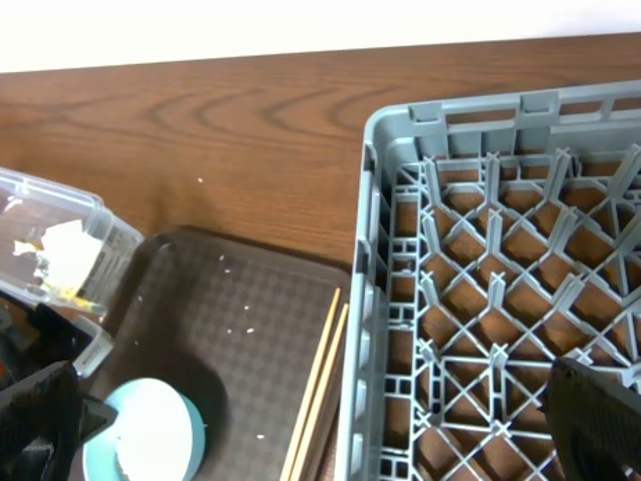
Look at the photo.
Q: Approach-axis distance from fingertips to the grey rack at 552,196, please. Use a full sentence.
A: Looking down the gripper's axis, the fingertips are behind the grey rack at 552,196 by 324 millimetres.
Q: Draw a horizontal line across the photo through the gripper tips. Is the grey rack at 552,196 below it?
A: No.
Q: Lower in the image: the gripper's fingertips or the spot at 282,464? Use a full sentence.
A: The spot at 282,464 is lower in the image.
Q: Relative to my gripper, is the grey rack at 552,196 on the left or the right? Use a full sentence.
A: In the photo, the grey rack at 552,196 is found to the right of the gripper.
